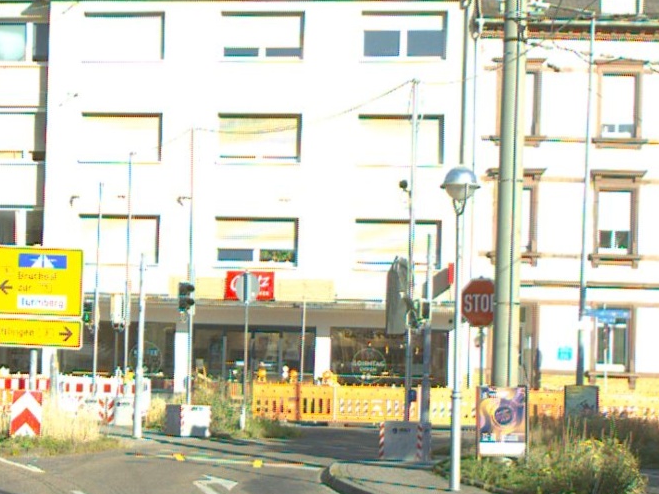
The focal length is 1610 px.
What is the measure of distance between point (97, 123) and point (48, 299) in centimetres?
2158

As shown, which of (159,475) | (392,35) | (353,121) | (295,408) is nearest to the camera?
(159,475)

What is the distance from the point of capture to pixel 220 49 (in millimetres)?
49669

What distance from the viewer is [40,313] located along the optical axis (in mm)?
28647

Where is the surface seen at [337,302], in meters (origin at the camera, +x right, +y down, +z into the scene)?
(0.23, 1.53, 47.49)

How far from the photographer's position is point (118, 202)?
49.3 m

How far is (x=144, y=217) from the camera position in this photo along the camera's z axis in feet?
162

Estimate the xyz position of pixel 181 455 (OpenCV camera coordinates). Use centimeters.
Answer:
(-243, 328, 2653)

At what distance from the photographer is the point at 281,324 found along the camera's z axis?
49.0 m

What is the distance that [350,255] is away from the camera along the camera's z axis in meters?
48.9

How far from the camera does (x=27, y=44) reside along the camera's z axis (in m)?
50.5

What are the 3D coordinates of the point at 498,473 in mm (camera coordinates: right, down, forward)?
(2079, 2689, 20464)

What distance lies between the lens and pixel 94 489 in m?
19.5

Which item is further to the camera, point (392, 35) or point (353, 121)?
point (392, 35)

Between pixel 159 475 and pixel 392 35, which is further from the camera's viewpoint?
pixel 392 35

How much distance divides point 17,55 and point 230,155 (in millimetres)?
7584

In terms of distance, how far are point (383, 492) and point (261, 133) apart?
31.2 m

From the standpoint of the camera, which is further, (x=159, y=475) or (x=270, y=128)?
(x=270, y=128)

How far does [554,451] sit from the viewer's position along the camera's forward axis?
2028 cm

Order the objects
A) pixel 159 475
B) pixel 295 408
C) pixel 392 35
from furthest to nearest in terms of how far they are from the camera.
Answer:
1. pixel 392 35
2. pixel 295 408
3. pixel 159 475

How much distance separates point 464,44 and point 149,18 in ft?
31.2

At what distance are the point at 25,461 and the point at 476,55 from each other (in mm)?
28110

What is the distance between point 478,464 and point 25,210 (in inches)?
1213
